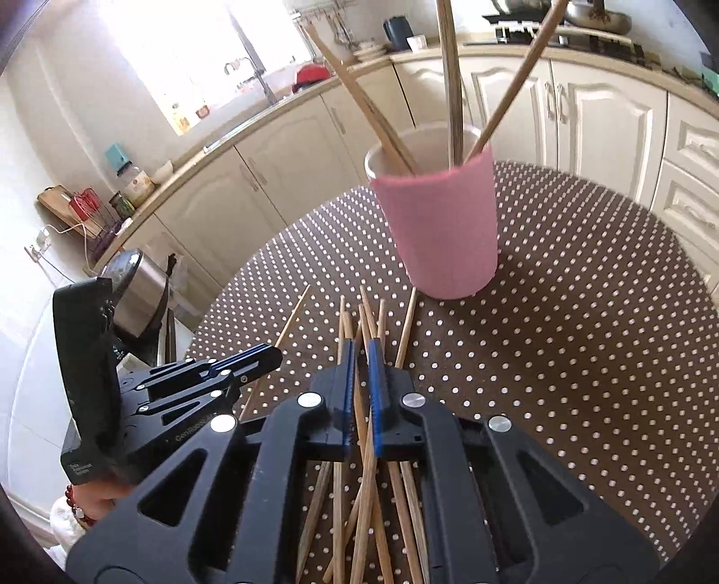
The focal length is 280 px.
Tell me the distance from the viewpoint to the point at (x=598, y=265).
0.153 metres
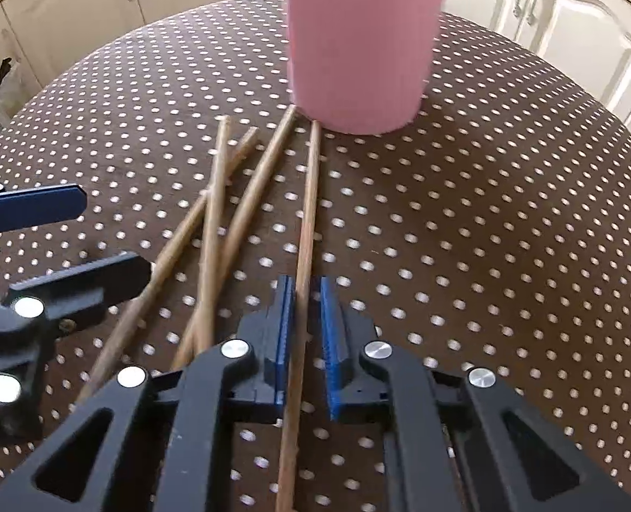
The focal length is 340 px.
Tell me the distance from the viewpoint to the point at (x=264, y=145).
0.177 metres
